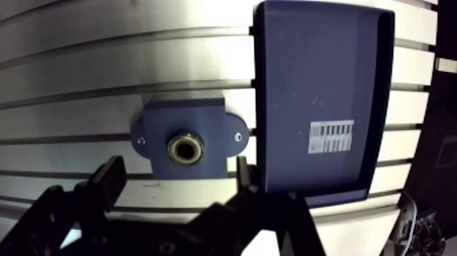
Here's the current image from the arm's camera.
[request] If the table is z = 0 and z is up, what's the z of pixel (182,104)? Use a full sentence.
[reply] Measured up from the table, pixel (182,104) is at 1.8 cm.
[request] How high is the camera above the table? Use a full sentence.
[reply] The camera is 23.8 cm above the table.
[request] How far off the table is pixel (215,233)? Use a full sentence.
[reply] Relative to the table, the height of pixel (215,233) is 17.2 cm.
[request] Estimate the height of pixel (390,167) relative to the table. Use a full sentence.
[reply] Measured up from the table, pixel (390,167) is at 0.0 cm.
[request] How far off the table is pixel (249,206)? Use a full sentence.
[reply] Relative to the table, the height of pixel (249,206) is 15.0 cm.
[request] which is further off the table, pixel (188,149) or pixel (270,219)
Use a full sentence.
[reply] Of pixel (188,149) and pixel (270,219), pixel (270,219) is higher.
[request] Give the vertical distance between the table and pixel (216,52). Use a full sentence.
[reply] Measured up from the table, pixel (216,52) is at 0.0 cm.
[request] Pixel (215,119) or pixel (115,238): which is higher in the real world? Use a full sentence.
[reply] The one that's higher is pixel (115,238).
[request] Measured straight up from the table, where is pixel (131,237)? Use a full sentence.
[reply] Pixel (131,237) is 17.6 cm above the table.
